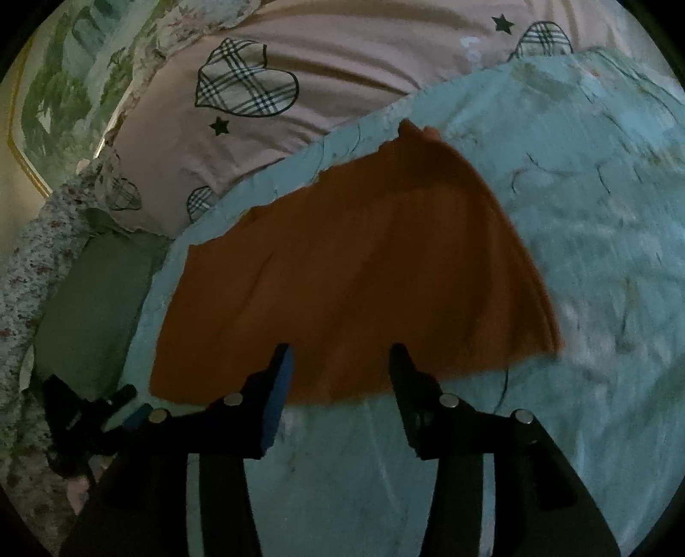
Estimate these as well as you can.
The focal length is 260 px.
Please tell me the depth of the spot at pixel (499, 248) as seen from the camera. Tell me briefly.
About 14.5 cm.
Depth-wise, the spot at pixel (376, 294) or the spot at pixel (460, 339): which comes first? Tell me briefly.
Closer: the spot at pixel (460, 339)
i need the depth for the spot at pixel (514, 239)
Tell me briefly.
Approximately 14.0 cm.
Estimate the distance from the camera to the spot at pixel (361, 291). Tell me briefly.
20.9 cm from the camera.
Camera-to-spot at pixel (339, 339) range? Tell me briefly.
Around 20.0 cm.
